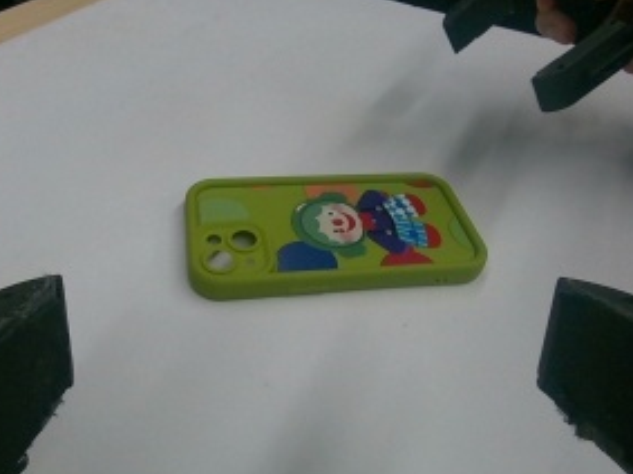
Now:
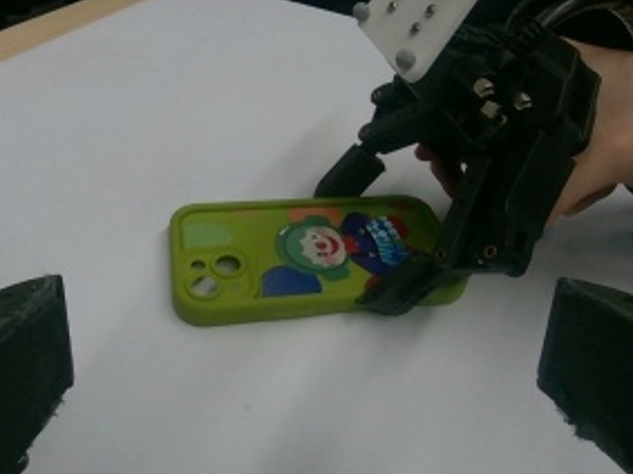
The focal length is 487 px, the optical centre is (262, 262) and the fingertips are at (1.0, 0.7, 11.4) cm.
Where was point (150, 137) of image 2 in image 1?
[165, 113]
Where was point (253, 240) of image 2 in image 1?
[269, 215]
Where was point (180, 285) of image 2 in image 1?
[195, 258]
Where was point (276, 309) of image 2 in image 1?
[292, 284]
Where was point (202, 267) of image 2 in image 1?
[218, 241]
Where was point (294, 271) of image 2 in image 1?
[310, 247]
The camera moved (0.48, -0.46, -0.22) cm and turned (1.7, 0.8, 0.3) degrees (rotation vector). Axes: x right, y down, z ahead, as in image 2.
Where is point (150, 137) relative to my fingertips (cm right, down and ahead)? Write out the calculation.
Match in image 1: (165, 113)
Lens distortion: small
With the camera's turn undone = (165, 113) rotated by (-1.7, -0.8, -0.3) degrees = (158, 129)
Shift in x = 158 - 150 = 8 px, too small to triangulate
Depth by eye ≈ 33.6 cm
Right of the camera = (x - centre x) × depth / focal length = (150 - 262) × 33.6 / 487 = -7.7 cm
Down from the camera = (y - centre y) × depth / focal length = (137 - 262) × 33.6 / 487 = -8.6 cm
Offset = (right, down, depth) - fingertips = (-7.7, -8.6, 33.6) - (1.0, 0.7, 11.4) = (-8.7, -9.3, 22.2) cm
Would closing now pinch that exact spot? no
